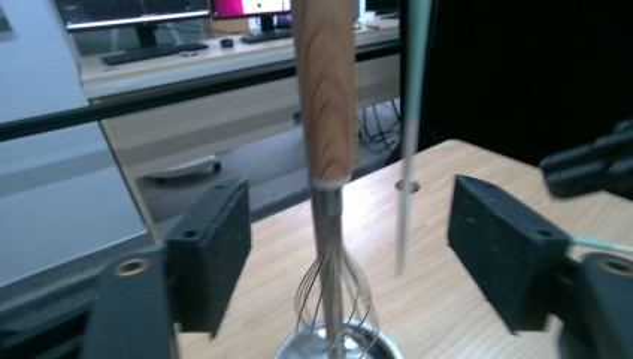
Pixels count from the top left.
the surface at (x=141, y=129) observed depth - 127.2 centimeters.
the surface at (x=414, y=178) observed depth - 66.4 centimeters.
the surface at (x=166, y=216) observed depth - 162.1 centimeters.
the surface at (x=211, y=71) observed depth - 128.7 centimeters.
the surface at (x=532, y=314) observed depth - 7.2 centimeters.
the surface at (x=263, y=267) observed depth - 48.7 centimeters.
